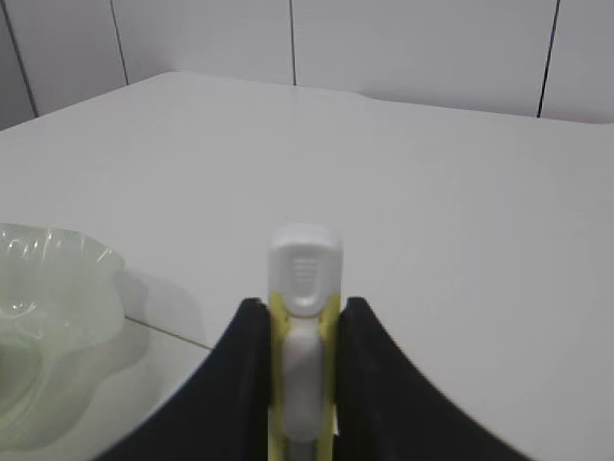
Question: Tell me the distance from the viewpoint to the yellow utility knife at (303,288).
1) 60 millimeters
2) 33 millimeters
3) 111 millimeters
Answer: 3

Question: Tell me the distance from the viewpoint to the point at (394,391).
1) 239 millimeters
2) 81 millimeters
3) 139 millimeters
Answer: 2

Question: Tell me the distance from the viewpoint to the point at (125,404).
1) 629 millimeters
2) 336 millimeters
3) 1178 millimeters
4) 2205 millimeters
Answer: 2

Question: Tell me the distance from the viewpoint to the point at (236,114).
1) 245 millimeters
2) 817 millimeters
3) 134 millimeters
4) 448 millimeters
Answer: 2

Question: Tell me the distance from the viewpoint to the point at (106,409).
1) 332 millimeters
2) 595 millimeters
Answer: 1

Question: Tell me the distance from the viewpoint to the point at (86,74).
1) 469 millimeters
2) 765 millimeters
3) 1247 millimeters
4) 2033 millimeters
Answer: 3

